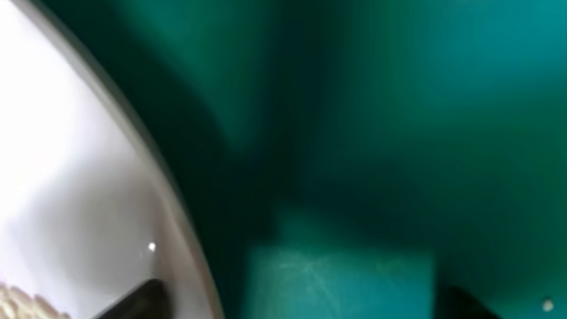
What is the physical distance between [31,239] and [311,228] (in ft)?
0.174

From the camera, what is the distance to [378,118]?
0.085 m

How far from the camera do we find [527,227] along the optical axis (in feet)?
0.298

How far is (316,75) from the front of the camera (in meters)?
0.083

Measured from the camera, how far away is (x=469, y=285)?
0.316 feet

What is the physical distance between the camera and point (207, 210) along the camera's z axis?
9.4 centimetres

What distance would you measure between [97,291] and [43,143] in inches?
1.22

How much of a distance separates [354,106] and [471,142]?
0.022 m

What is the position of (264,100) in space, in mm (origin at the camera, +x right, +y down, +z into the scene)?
(-3, -10, 85)

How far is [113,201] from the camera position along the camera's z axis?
0.089 meters

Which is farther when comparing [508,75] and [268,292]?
[268,292]

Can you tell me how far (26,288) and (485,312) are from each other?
3.43 inches

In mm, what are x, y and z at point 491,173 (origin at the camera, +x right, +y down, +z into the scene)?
(38, 3, 87)

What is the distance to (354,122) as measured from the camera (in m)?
0.086

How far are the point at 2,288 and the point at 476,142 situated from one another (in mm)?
96

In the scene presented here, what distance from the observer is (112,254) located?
93 millimetres

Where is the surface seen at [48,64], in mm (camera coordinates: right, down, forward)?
(-39, -16, 81)

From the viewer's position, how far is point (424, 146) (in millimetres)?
86

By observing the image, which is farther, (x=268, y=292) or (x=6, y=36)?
(x=268, y=292)
